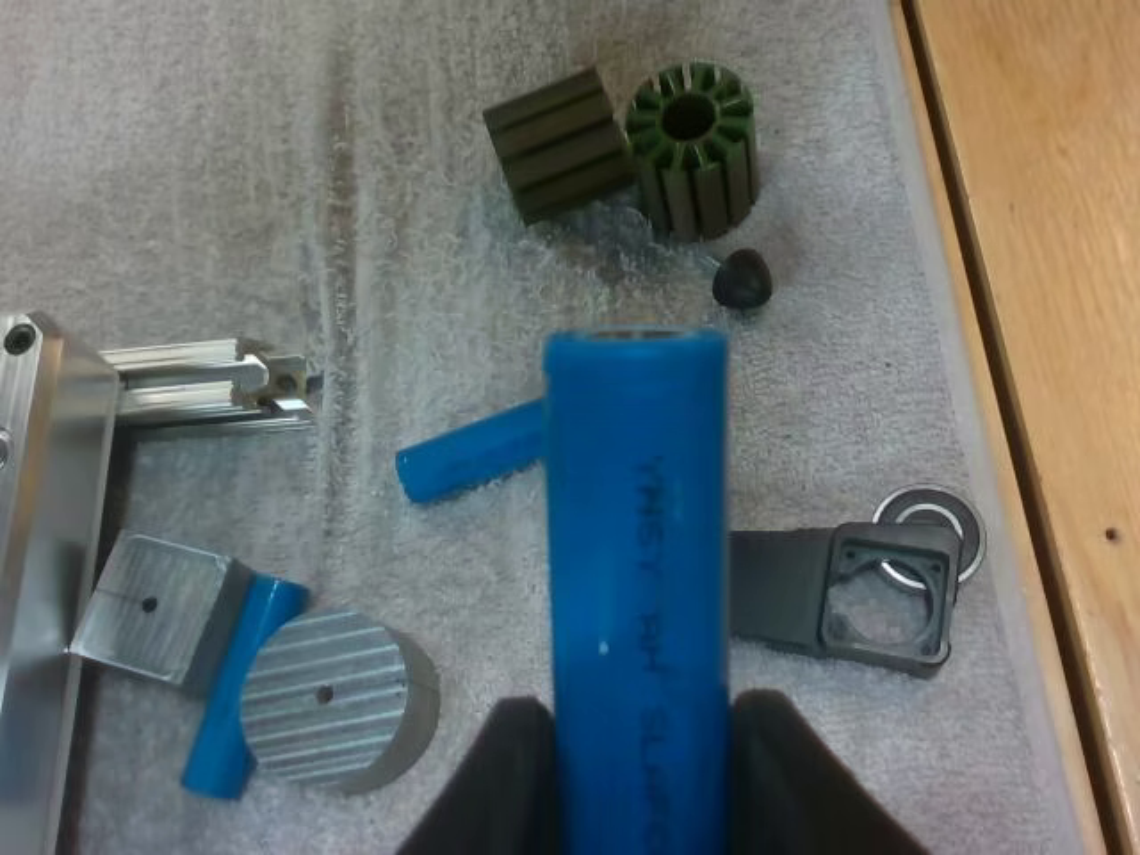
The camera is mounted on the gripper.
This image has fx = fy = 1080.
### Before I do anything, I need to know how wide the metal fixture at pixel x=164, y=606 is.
4.3 centimetres.

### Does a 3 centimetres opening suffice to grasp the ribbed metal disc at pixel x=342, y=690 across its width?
No.

